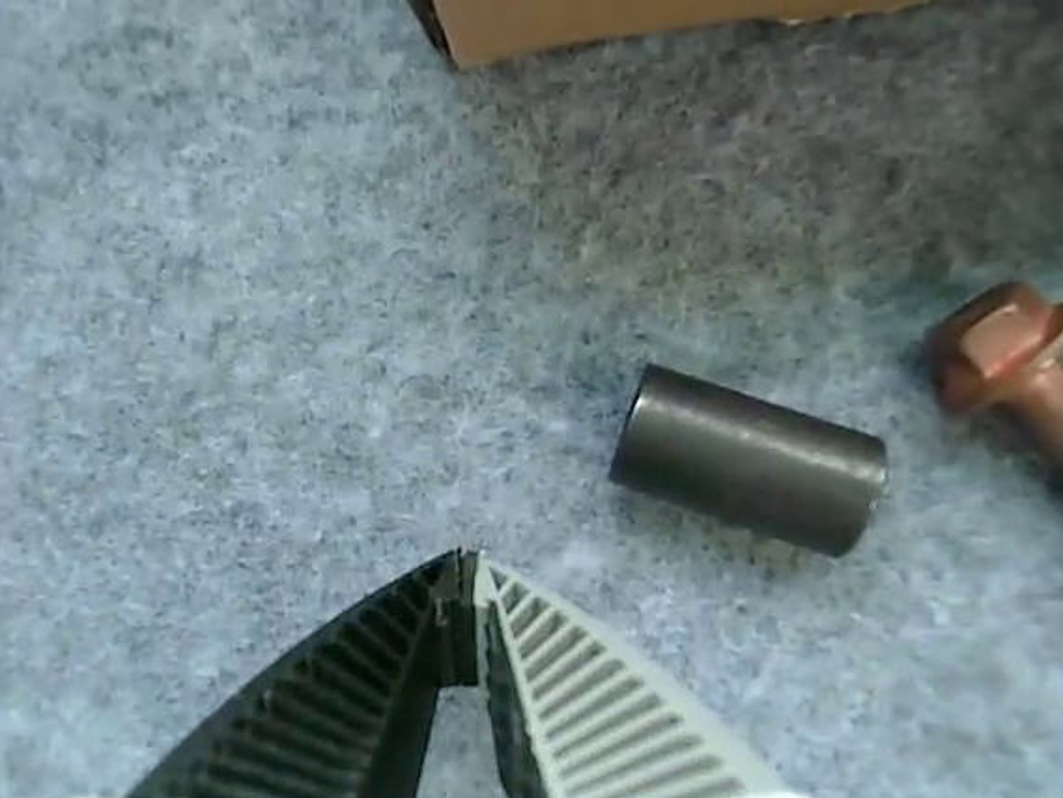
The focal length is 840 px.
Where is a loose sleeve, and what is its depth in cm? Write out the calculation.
Pixel: (751, 460)
Endpoints: (624, 421), (872, 503)
Size in pixels = √((872 - 624)² + (503 - 421)²) = 261 px
Physical size ≈ 3.1 cm
Depth = focal length · physical size / size in pixels = 840 · 3.1 / 261 = 10.0 cm
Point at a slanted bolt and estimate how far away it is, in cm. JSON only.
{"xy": [1002, 344], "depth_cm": 10.0}
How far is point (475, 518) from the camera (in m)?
0.123
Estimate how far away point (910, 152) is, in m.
0.117
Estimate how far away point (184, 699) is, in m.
0.126
